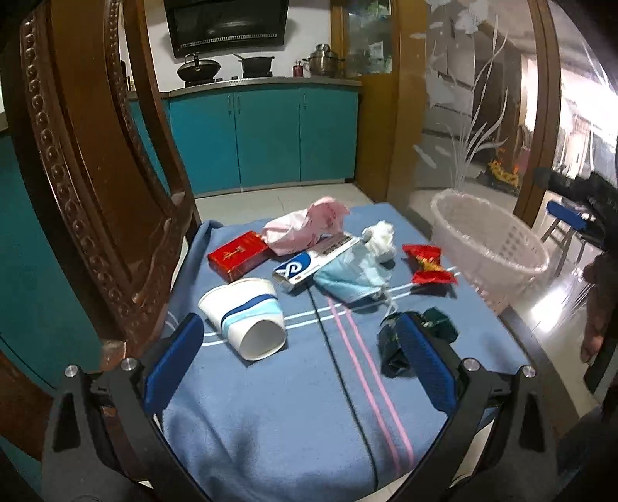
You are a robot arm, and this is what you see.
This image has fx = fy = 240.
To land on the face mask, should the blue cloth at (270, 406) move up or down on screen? up
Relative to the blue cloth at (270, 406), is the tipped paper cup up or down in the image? up
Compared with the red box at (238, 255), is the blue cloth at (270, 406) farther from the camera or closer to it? closer
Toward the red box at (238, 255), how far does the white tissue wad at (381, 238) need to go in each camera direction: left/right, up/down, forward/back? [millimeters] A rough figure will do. left by 196; down by 24; forward by 15
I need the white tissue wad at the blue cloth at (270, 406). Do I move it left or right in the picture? left
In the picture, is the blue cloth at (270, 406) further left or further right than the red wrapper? left
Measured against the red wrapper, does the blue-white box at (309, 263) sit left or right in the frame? left
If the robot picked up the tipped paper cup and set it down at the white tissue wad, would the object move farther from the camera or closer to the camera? farther
